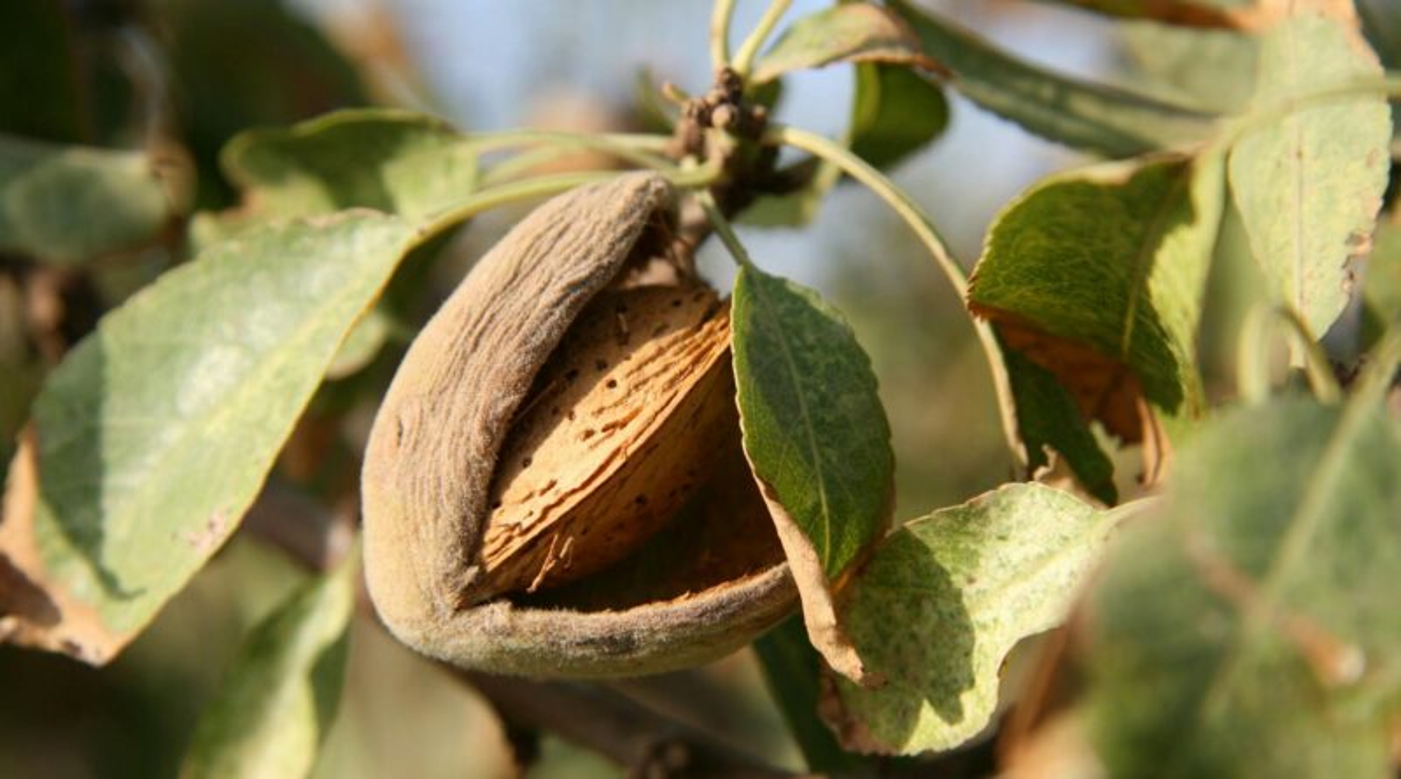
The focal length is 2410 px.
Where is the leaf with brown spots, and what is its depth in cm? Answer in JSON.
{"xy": [1109, 287], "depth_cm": 20.5}
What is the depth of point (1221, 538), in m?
0.155
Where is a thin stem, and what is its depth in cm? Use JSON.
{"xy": [929, 244], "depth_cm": 20.7}
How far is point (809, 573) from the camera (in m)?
0.186
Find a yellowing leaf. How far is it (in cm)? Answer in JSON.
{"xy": [1312, 163], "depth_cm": 20.4}
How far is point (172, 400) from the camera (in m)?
0.219
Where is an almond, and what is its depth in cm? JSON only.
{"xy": [612, 438], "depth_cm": 19.4}
